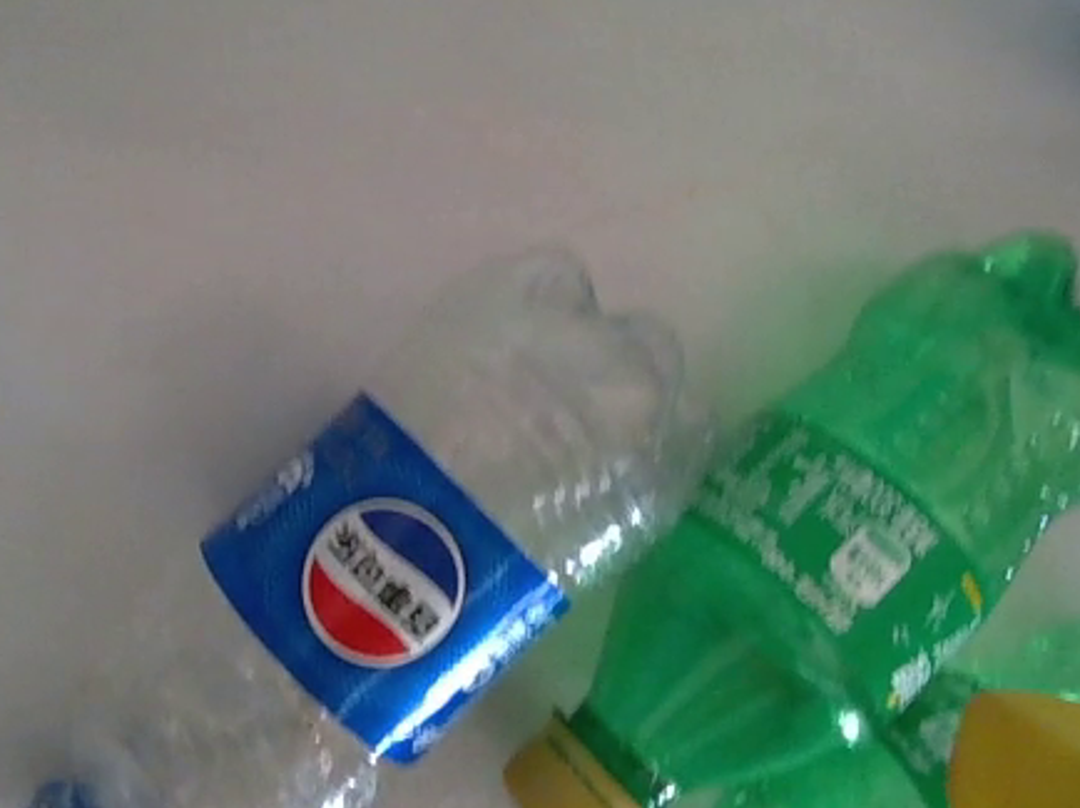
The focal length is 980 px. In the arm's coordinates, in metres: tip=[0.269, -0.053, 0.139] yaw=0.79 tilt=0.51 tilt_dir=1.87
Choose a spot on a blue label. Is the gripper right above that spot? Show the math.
Blue label: at (396, 583)
Going straight down, the gripper lands at: (349, 596)
Error right in the image ≈ 0.008 m
Error up in the image ≈ 0.002 m
Image right, in the arm's axes = (cos(yaw), sin(yaw)) = (cos(0.79), sin(0.79)) = (0.704, 0.710)
Image up, in the arm's axes = (-sin(yaw), cos(yaw)) = (-0.710, 0.704)
Move = error right × image right + error up × image up = 0.008 × (0.704, 0.710) + 0.002 × (-0.710, 0.704) = (0.004, 0.007) m
Target = tip + move = (0.269, -0.053) + (0.004, 0.007) = (0.273, -0.046) m
Distance to move = √(0.004² + 0.007²) = 0.008 m
Lined up (within 0.02 m)? 0.008 < 0.02, so yes
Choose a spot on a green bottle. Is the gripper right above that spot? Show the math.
Green bottle: at (867, 535)
Going straight down, the gripper lands at: (349, 596)
Error right in the image ≈ 0.095 m
Error up in the image ≈ 0.006 m
Image right, in the arm's axes = (cos(yaw), sin(yaw)) = (cos(0.79), sin(0.79)) = (0.704, 0.710)
Image up, in the arm's axes = (-sin(yaw), cos(yaw)) = (-0.710, 0.704)
Move = error right × image right + error up × image up = 0.095 × (0.704, 0.710) + 0.006 × (-0.710, 0.704) = (0.063, 0.072) m
Target = tip + move = (0.269, -0.053) + (0.063, 0.072) = (0.332, 0.019) m
Distance to move = √(0.063² + 0.072²) = 0.096 m
Lined up (within 0.02 m)? 0.096 ≥ 0.02, so no
